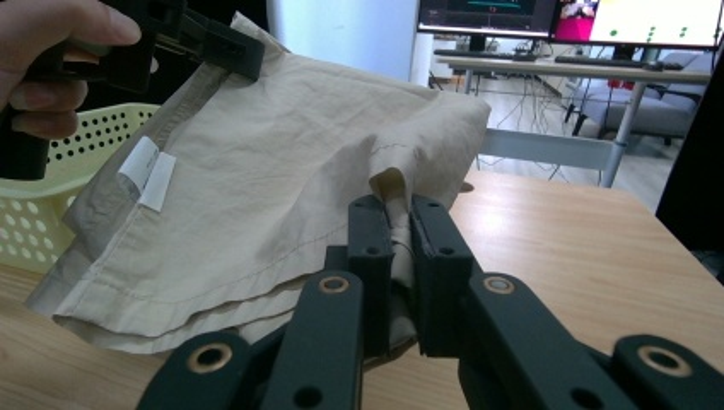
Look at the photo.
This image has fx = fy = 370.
Q1. Work out how far the cloth at <275, 195> is from the camera's viewpoint. Give it in centimeters. Just the number.
A1. 19.3

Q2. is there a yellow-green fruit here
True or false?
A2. false

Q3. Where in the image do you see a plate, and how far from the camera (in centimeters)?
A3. plate not visible

Q4. Is it the surface at <383, 383> or the surface at <581, 46> that's farther from the camera?
A4. surface at <581, 46>

